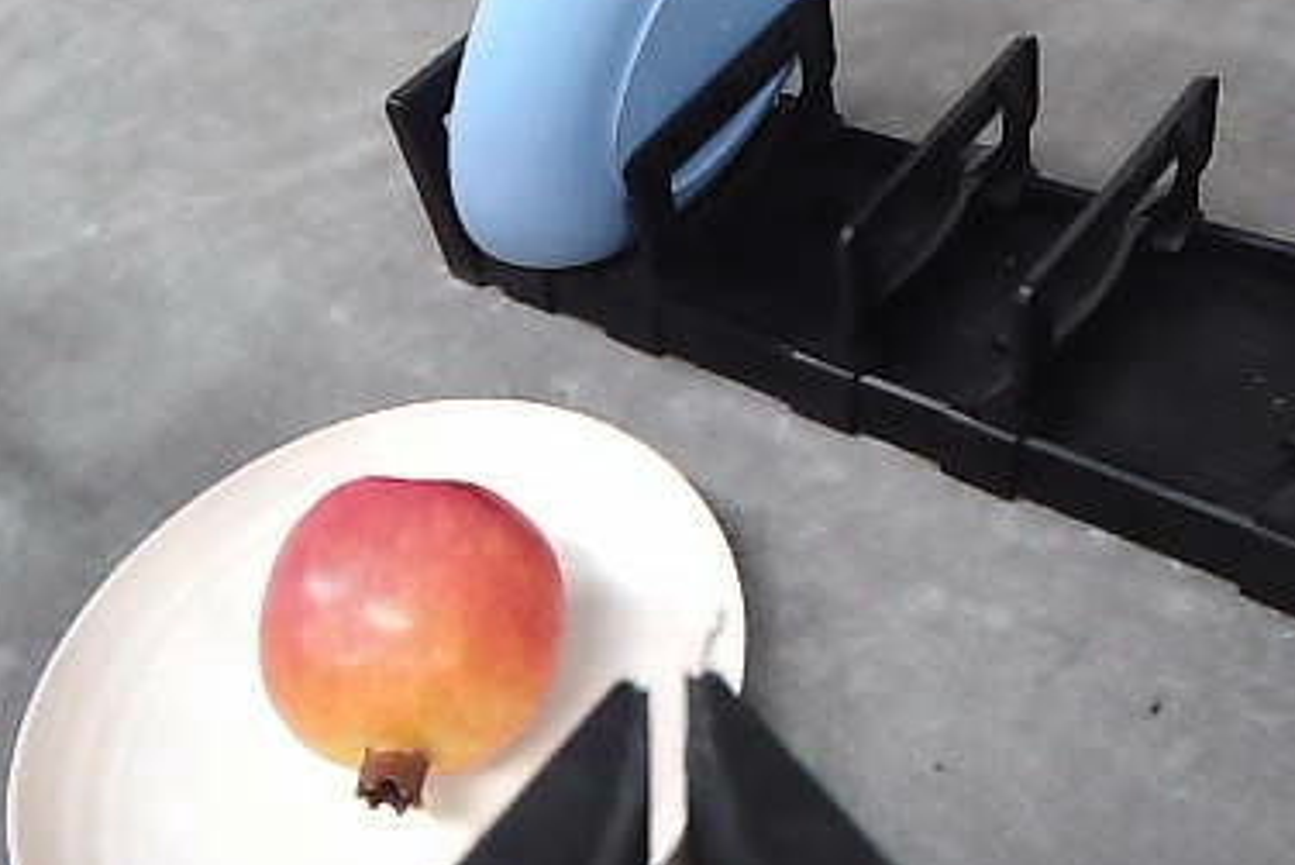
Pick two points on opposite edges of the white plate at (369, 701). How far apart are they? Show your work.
Real span ≈ 20.0 cm
Edge pixels: (10, 859), (723, 546)
Apparent span = sqrt((723 - 10)^2 + (859 - 546)^2) = 779 px
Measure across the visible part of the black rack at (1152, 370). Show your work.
Real span ≈ 12.2 cm
Edge pixels: (1014, 493), (1175, 101)
Apparent span = sqrt((1175 - 1014)^2 + (493 - 101)^2) = 424 px
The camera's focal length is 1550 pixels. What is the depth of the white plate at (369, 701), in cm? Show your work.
Depth = focal length * real span / apparent span = 1550 * 20.0 / 779 = 39.8 cm
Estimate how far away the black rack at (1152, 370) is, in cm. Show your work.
Depth = focal length * real span / apparent span = 1550 * 12.2 / 424 = 44.6 cm
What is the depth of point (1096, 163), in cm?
54.7
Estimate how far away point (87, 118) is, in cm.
71.0
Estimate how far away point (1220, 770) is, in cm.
37.6
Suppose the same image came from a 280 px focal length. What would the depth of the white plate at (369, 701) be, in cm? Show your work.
Depth = focal length * real span / apparent span = 280 * 20.0 / 779 = 7.2 cm
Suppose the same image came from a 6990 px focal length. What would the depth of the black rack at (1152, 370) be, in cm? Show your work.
Depth = focal length * real span / apparent span = 6990 * 12.2 / 424 = 201.1 cm
